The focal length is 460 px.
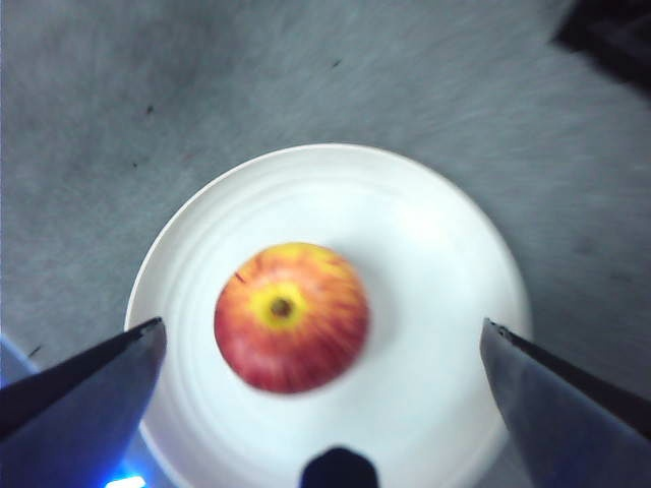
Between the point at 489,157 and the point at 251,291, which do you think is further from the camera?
the point at 489,157

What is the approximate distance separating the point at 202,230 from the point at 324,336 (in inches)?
4.41

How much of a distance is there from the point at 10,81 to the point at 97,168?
9.3cm

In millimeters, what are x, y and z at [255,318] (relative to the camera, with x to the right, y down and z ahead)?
(-32, 32, 190)

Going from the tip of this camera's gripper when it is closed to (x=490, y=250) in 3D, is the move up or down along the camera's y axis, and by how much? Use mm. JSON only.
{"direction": "up", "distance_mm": 22}

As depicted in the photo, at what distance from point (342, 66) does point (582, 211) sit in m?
0.174

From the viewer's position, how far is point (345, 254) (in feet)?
0.878

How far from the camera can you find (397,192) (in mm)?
265

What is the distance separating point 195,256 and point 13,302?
107 mm

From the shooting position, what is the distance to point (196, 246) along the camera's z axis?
262mm

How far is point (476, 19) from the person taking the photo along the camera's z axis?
30.9 centimetres

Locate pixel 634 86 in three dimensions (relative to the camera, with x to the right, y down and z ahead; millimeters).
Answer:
(190, -99, 290)

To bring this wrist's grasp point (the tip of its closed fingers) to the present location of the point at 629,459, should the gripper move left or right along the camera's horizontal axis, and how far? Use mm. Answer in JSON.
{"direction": "right", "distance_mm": 41}

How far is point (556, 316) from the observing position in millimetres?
256

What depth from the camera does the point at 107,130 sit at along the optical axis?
11.48 inches

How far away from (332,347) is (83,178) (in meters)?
0.198

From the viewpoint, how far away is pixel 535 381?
0.089 m

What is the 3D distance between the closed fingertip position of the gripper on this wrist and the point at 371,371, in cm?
12.4

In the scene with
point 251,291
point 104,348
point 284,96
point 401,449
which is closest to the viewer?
point 104,348

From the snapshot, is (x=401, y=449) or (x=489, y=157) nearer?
(x=401, y=449)

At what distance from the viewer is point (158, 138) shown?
0.290 m

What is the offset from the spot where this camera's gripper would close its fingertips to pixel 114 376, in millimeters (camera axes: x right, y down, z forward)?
(-39, -2, -51)

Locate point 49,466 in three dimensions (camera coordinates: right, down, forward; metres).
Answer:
(-0.039, 0.031, 0.063)

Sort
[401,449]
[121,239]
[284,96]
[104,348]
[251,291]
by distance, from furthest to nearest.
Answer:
[284,96] → [121,239] → [401,449] → [251,291] → [104,348]

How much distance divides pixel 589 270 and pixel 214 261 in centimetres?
21.5

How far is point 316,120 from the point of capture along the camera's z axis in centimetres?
29.2

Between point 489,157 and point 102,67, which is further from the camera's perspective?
point 102,67
